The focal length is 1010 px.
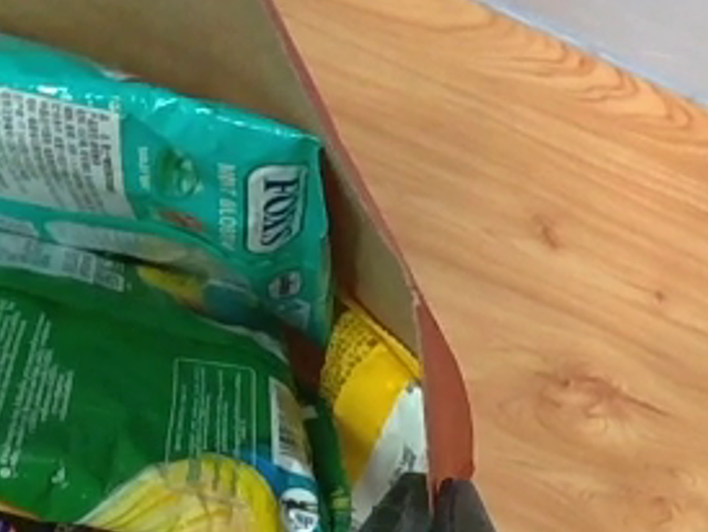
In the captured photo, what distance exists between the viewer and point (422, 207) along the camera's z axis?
1.401ft

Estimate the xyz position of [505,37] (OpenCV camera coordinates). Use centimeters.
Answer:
(6.8, -10.1, 45.3)

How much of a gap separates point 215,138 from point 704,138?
0.973 feet

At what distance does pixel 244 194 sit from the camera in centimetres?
23.5

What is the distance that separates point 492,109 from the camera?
0.443 m

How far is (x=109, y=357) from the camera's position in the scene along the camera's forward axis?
0.245 m

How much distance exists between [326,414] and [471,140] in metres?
0.203

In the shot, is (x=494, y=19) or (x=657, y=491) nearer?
(x=657, y=491)

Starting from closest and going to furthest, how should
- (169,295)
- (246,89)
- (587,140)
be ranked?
(246,89) < (169,295) < (587,140)

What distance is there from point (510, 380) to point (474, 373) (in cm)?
1.6

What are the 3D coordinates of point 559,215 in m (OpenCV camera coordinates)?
(0.089, -0.022, 0.433)

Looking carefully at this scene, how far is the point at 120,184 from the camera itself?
23.8 centimetres

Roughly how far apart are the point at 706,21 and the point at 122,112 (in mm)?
274

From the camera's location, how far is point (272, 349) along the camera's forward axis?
268 millimetres

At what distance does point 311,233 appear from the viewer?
0.246 metres

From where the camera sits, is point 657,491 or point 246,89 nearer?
point 246,89

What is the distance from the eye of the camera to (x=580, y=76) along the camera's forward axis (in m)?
0.453

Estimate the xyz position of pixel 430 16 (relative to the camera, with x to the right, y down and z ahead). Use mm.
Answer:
(35, -108, 452)

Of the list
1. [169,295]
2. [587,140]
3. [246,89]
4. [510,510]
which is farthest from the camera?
[587,140]

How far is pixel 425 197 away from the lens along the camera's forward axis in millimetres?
429

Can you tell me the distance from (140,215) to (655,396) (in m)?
0.254

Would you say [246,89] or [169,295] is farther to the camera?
[169,295]

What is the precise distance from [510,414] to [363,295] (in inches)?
6.59
